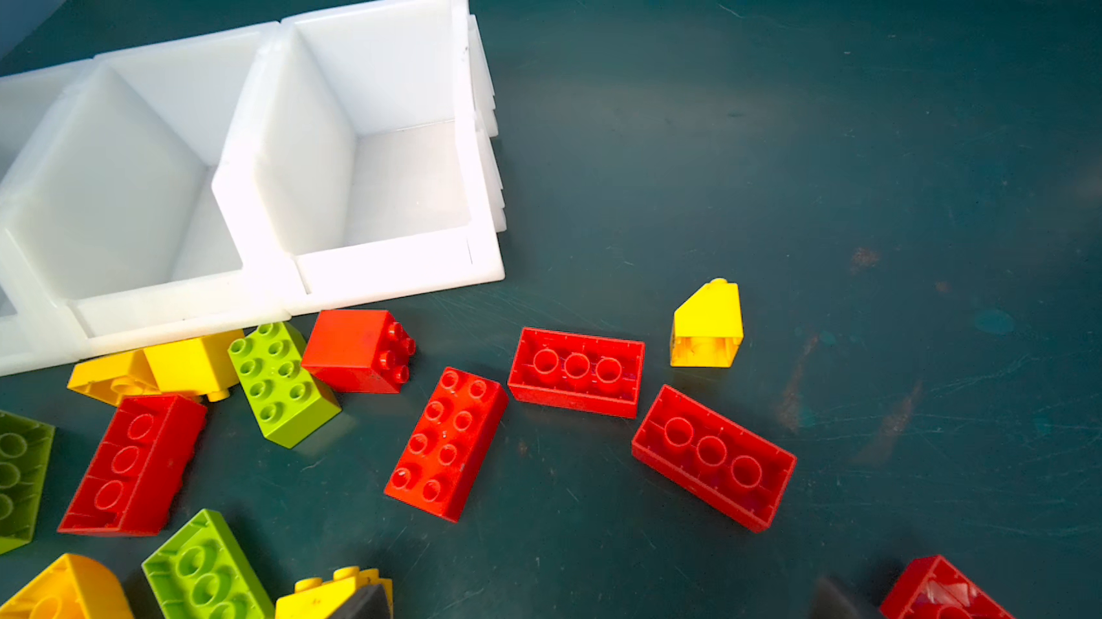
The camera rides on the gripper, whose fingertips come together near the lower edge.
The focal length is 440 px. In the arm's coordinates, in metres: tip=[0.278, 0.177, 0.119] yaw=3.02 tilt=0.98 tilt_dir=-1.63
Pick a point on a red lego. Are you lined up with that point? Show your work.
Red lego: at (725, 464)
Going straight down, the gripper lands at: (602, 612)
Offset right in the picture ≈ 0.058 m
Offset up in the picture ≈ 0.054 m
Picture right, in the arm's axes = (cos(yaw), sin(yaw)) = (cos(3.02), sin(3.02)) = (-0.993, 0.121)
Picture up, in the arm's axes = (-sin(yaw), cos(yaw)) = (-0.121, -0.993)
Move = offset right * picture right + offset up * picture up = 0.058 * (-0.993, 0.121) + 0.054 * (-0.121, -0.993) = (-0.064, -0.047) m
Target = tip + move = (0.278, 0.177) + (-0.064, -0.047) = (0.214, 0.130) m
Distance to move = sqrt((-0.064)^2 + (-0.047)^2) = 0.079 m
Lined up (within 0.02 m)? 0.079 >= 0.02, so no
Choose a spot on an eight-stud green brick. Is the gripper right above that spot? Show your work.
Eight-stud green brick: at (294, 405)
Going straight down, the gripper lands at: (602, 612)
Offset right in the picture ≈ -0.156 m
Offset up in the picture ≈ 0.089 m
Picture right, in the arm's axes = (cos(yaw), sin(yaw)) = (cos(3.02), sin(3.02)) = (-0.993, 0.121)
Picture up, in the arm's axes = (-sin(yaw), cos(yaw)) = (-0.121, -0.993)
Move = offset right * picture right + offset up * picture up = -0.156 * (-0.993, 0.121) + 0.089 * (-0.121, -0.993) = (0.144, -0.107) m
Target = tip + move = (0.278, 0.177) + (0.144, -0.107) = (0.422, 0.070) m
Distance to move = sqrt(0.144^2 + (-0.107)^2) = 0.179 m
Lined up (within 0.02 m)? 0.179 >= 0.02, so no
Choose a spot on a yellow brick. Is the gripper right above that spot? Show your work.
Yellow brick: at (303, 609)
Going straight down, the gripper lands at: (602, 612)
Offset right in the picture ≈ -0.116 m
Offset up in the picture ≈ 0.001 m
Picture right, in the arm's axes = (cos(yaw), sin(yaw)) = (cos(3.02), sin(3.02)) = (-0.993, 0.121)
Picture up, in the arm's axes = (-sin(yaw), cos(yaw)) = (-0.121, -0.993)
Move = offset right * picture right + offset up * picture up = -0.116 * (-0.993, 0.121) + 0.001 * (-0.121, -0.993) = (0.115, -0.015) m
Target = tip + move = (0.278, 0.177) + (0.115, -0.015) = (0.393, 0.162) m
Distance to move = sqrt(0.115^2 + (-0.015)^2) = 0.116 m
Lined up (within 0.02 m)? 0.116 >= 0.02, so no
